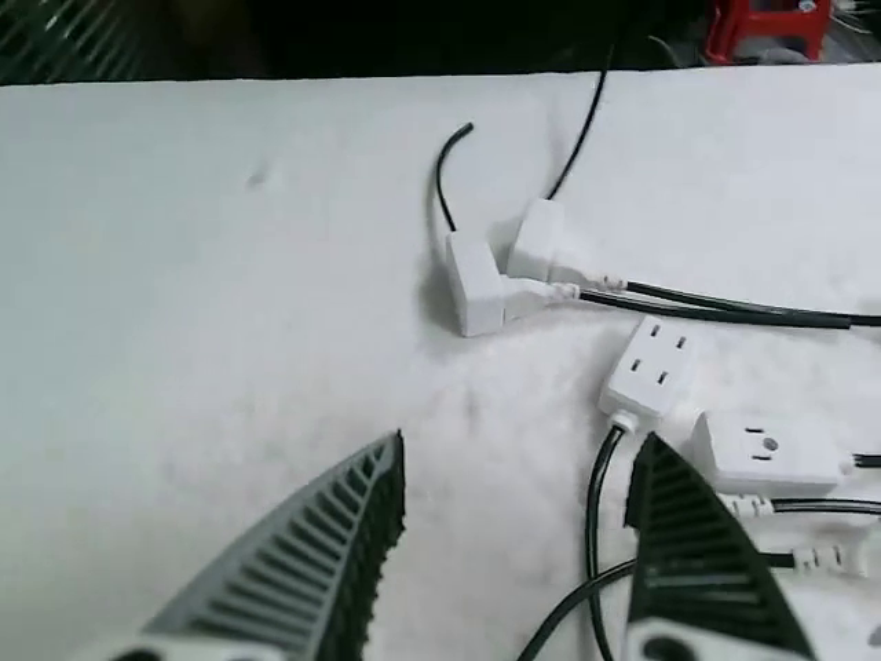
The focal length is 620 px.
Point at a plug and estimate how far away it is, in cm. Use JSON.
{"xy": [763, 455], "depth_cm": 23.9}
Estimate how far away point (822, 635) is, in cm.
21.7
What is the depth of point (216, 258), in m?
0.35
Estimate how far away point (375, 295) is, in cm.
32.8
